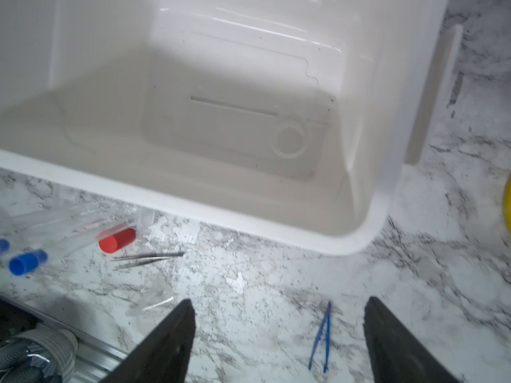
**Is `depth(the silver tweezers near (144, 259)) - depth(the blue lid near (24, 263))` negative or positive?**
positive

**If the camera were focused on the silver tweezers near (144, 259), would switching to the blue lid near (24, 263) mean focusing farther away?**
no

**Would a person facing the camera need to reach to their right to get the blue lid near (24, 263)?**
yes

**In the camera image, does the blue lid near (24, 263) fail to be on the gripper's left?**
no

